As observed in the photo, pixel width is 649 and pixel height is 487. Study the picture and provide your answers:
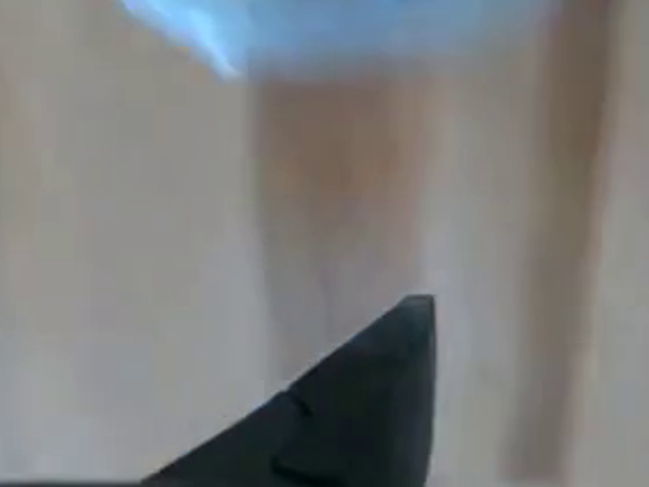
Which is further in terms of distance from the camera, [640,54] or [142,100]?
[142,100]

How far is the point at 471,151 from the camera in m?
0.184

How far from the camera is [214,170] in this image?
199mm

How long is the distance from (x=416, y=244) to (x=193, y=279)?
60 millimetres

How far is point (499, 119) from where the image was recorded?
0.591 ft

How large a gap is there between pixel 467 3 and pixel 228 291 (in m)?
0.097

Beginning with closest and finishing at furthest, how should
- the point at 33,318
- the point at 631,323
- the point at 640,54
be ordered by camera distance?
the point at 640,54 → the point at 631,323 → the point at 33,318

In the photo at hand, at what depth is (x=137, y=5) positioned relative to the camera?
0.625 feet

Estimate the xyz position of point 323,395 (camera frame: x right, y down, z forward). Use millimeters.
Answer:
(0, 15, 77)

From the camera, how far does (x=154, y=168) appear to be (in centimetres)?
20.3

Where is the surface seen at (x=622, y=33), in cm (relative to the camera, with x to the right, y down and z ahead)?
(7.0, -5.0, 16.8)

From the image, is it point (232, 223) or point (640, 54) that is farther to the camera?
point (232, 223)

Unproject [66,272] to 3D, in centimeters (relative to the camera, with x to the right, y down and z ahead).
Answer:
(-6.6, 0.7, 21.7)

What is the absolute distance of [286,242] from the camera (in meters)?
0.201

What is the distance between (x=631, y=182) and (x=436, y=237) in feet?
0.170

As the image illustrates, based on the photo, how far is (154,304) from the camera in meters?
0.215

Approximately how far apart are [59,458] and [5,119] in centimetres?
9.6

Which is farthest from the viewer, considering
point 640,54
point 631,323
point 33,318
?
point 33,318

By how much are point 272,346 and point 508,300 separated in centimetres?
6.5

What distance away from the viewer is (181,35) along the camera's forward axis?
0.190 metres

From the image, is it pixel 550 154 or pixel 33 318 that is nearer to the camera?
pixel 550 154

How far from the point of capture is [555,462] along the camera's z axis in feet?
0.677

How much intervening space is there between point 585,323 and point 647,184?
0.041 meters
